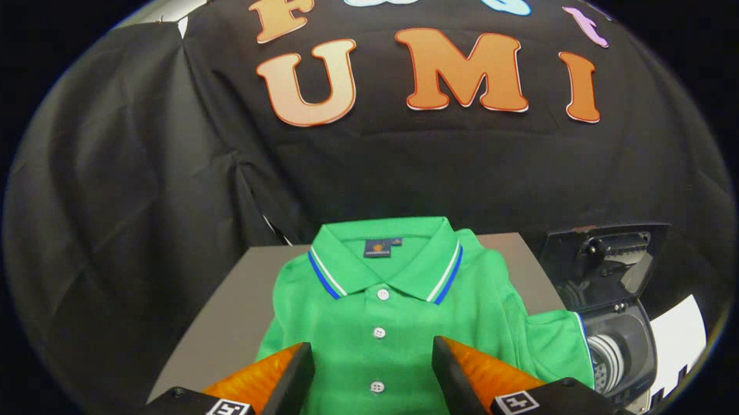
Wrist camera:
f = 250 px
Which would the camera see as farther away: pixel (502,232) or the folded green polo shirt at (379,358)? Answer "NOT_FOUND" if you can't see it.
=> Pixel (502,232)
